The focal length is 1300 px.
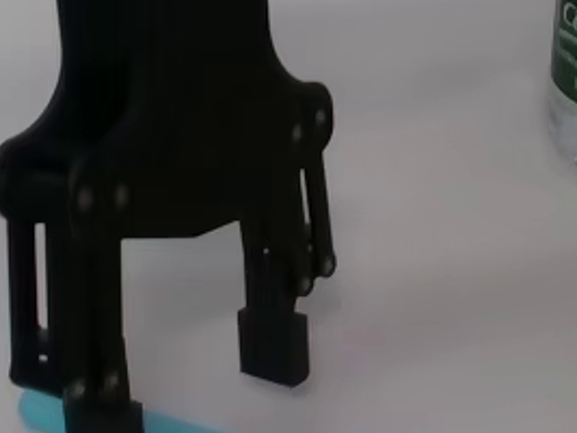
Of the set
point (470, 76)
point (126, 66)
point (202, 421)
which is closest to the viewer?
point (126, 66)

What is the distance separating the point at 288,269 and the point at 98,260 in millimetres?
69

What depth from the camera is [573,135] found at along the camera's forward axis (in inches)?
17.31

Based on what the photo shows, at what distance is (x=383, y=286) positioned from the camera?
0.41 metres

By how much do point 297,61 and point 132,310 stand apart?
0.484 ft

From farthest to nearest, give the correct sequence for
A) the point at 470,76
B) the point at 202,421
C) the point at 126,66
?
the point at 470,76 → the point at 202,421 → the point at 126,66

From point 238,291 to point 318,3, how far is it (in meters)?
0.18

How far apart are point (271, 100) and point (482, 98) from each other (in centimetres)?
19.1

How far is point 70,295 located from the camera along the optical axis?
293 millimetres

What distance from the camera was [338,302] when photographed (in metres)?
0.41

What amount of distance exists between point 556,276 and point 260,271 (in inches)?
4.34

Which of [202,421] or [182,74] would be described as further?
[202,421]

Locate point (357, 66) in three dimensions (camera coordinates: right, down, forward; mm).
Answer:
(27, -59, 508)

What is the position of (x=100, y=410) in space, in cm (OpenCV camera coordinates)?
(-4.3, 4.4, 30.4)

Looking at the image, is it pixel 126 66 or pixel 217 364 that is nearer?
pixel 126 66

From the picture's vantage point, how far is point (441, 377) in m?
0.38

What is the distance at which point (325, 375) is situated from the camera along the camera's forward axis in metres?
0.38

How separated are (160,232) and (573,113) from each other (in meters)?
0.19

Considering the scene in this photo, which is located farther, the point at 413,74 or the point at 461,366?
the point at 413,74

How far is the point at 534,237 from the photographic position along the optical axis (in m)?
0.42

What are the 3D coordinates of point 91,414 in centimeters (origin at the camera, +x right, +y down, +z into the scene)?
(-4.5, 4.6, 30.5)

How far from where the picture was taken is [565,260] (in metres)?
0.41

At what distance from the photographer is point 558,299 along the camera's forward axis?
400 millimetres
